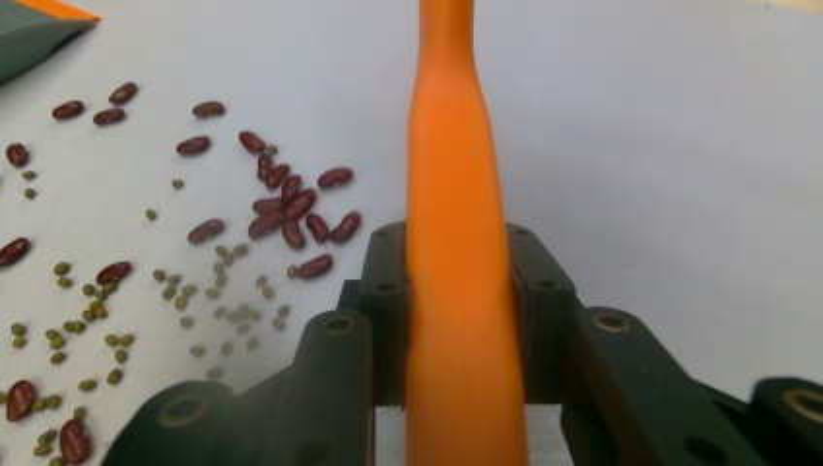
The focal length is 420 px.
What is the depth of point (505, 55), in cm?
22.0
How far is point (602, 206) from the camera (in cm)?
17.5
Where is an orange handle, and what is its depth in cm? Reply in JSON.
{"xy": [464, 375], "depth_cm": 7.5}
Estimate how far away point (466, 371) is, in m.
0.075
